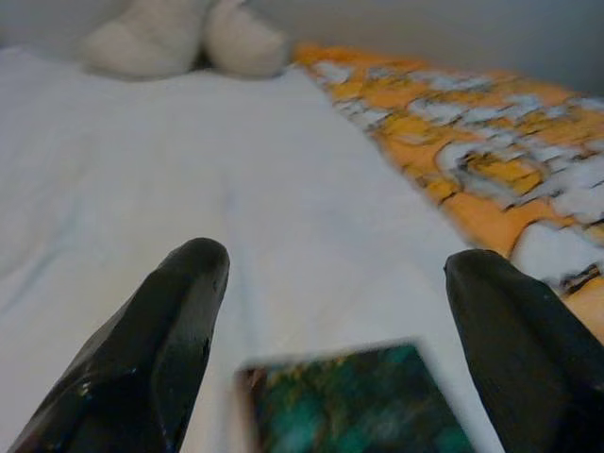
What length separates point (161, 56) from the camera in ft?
2.826

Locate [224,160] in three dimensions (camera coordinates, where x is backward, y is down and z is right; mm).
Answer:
(-554, -99, -116)

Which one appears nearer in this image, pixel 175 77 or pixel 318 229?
pixel 318 229

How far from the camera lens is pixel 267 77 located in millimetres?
921

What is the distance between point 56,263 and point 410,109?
70.2 centimetres

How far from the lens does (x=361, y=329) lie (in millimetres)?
313

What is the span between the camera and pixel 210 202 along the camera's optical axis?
46.2cm

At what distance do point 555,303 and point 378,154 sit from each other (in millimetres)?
576

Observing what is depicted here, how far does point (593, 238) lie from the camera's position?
439 mm

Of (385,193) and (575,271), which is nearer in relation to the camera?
(575,271)

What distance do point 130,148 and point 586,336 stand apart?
1.946 feet

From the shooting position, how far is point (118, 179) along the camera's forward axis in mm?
483

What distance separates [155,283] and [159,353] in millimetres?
18

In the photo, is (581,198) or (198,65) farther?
(198,65)

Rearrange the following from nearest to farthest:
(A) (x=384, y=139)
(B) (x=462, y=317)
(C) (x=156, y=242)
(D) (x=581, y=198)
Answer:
(B) (x=462, y=317) < (C) (x=156, y=242) < (D) (x=581, y=198) < (A) (x=384, y=139)

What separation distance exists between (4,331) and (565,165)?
0.749 meters

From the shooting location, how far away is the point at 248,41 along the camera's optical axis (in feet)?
2.877

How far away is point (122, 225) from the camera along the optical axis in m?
0.407

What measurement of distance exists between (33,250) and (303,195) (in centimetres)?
29.8

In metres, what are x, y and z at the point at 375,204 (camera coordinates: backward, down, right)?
(-0.495, -0.032, 0.093)

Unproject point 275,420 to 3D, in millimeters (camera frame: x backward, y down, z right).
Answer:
(-233, 117, -17)

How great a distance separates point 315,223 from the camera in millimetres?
448

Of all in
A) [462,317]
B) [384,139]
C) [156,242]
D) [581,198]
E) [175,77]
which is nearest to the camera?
[462,317]
